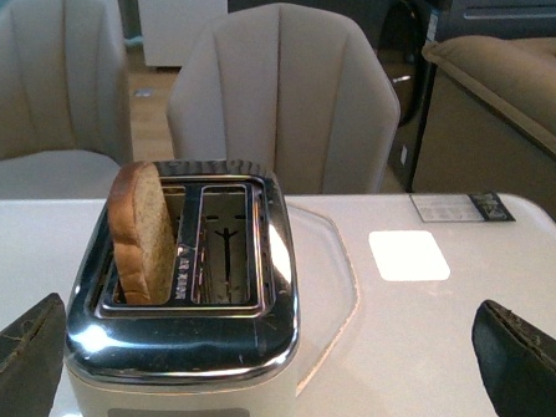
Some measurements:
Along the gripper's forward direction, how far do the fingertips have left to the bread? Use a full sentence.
The along-axis distance from the fingertips to the bread works out to 21.9 cm.
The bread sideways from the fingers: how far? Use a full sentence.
The left/right displacement of the bread relative to the tool tip is 7.0 cm to the left.
